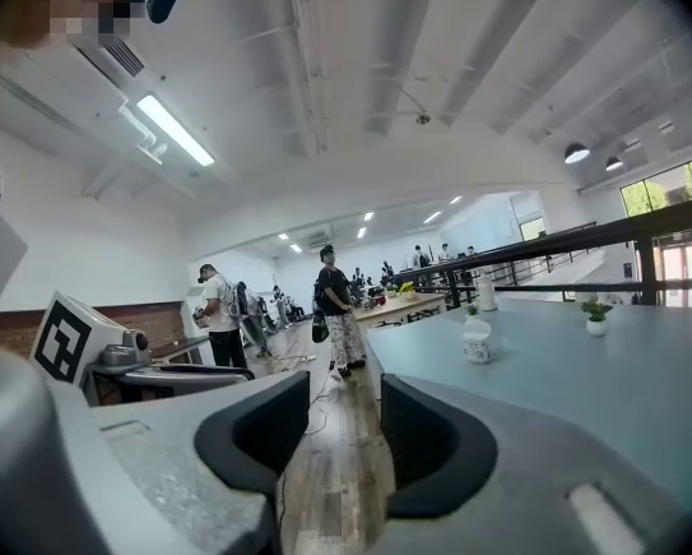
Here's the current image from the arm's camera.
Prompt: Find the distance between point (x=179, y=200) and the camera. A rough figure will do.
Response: 10 ft

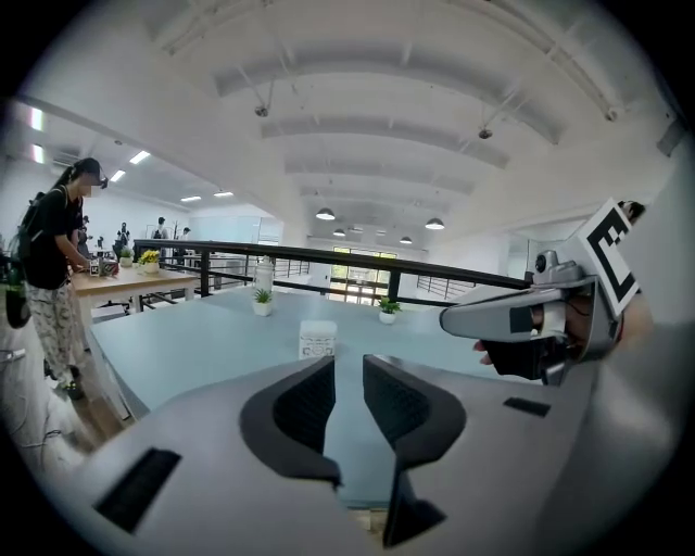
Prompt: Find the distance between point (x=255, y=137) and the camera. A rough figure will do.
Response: 9 ft

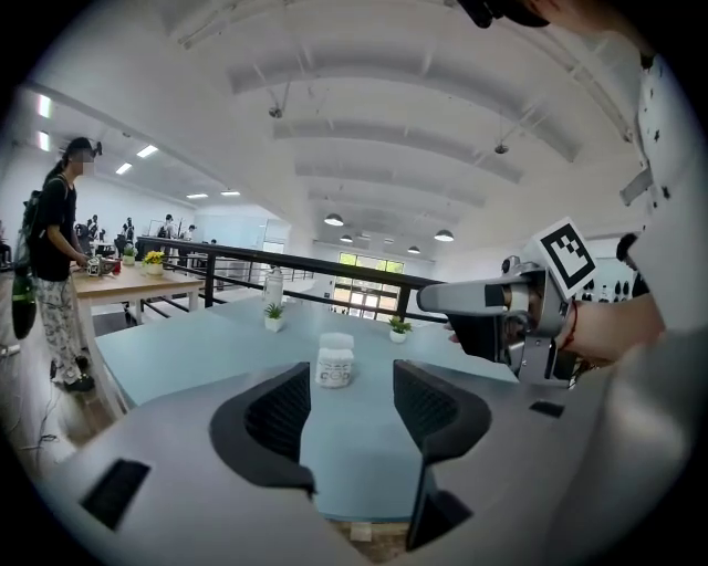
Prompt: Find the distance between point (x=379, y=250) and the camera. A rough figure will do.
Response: 23 ft

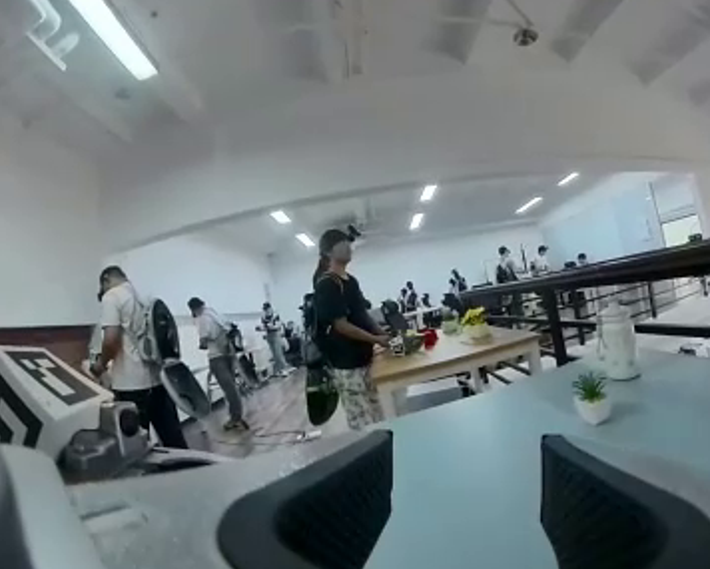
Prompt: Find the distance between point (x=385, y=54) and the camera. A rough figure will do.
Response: 9 ft

